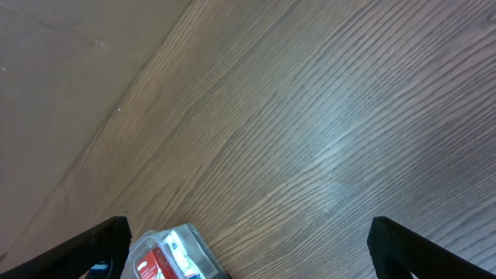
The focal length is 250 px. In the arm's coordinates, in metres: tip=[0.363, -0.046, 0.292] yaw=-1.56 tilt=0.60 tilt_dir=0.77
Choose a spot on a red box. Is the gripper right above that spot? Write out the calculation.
Red box: pixel (153, 267)
Where the gripper would land: (334, 162)
Gap right in the picture: about -0.284 m
Gap up in the picture: about -0.191 m
Picture right, in the arm's axes = (cos(yaw), sin(yaw)) = (cos(-1.56), sin(-1.56)) = (0.011, -1.000)
Picture up, in the arm's axes = (-sin(yaw), cos(yaw)) = (1.000, 0.011)
Move = gap right * picture right + gap up * picture up = -0.284 * (0.011, -1.000) + (-0.191) * (1.000, 0.011) = (-0.194, 0.282) m
Target = tip + move = (0.363, -0.046) + (-0.194, 0.282) = (0.169, 0.236) m
Distance to move = sqrt((-0.194)^2 + 0.282^2) = 0.342 m
Lined up (within 0.02 m)? 0.342 >= 0.02, so no
